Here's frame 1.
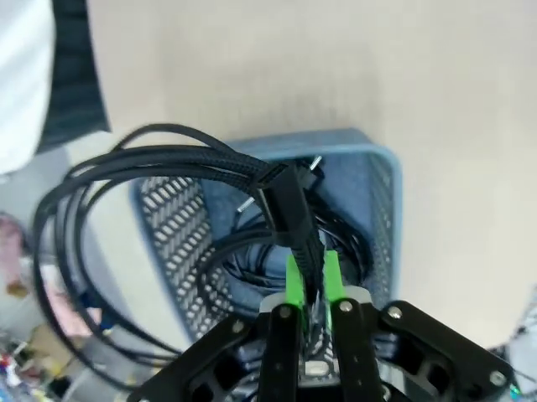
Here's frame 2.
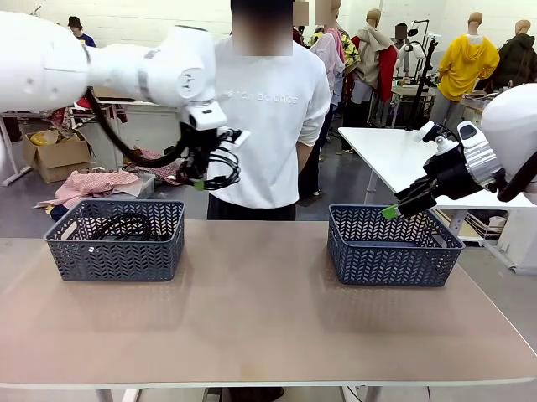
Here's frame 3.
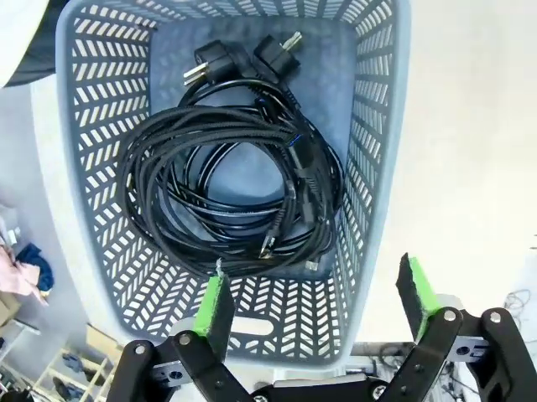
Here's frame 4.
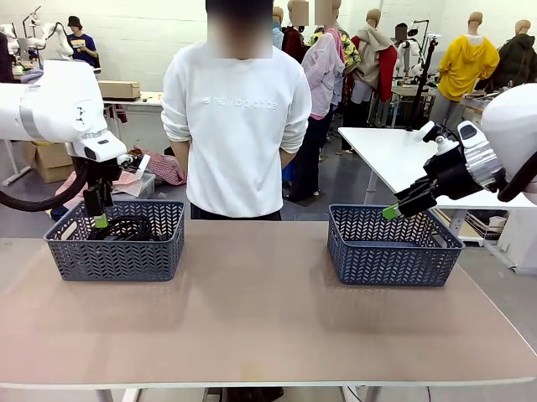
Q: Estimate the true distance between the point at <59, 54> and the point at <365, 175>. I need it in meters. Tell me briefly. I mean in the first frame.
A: That's roughly 0.422 m.
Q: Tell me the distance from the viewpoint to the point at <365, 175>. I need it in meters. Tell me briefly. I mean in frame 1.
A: 0.323 m, roughly.
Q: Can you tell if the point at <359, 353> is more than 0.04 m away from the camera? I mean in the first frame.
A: Yes.
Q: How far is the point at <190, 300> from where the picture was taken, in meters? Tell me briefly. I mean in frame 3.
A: Roughly 0.321 m from the viewpoint.
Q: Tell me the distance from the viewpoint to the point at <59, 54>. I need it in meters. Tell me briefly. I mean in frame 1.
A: 0.301 m from the camera.
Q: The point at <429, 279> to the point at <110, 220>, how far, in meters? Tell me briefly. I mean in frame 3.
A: About 0.363 m, straight-line.
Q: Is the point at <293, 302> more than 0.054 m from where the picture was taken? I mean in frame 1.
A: Yes.
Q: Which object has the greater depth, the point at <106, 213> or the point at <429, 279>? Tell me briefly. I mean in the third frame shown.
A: The point at <429, 279>.
